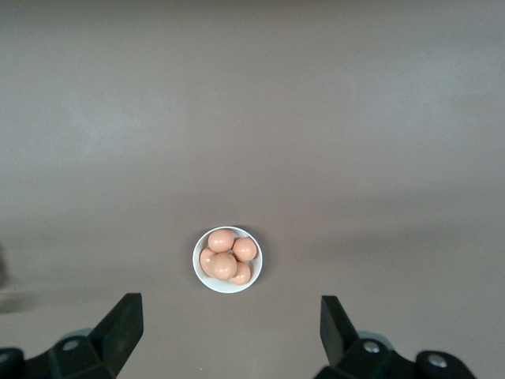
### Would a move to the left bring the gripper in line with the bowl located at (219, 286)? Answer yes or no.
yes

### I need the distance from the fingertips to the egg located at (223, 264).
about 33.1 cm

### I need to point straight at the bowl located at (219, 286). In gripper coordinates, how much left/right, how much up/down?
4.6 cm left; 14.9 cm down

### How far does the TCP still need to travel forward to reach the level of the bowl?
about 35.5 cm

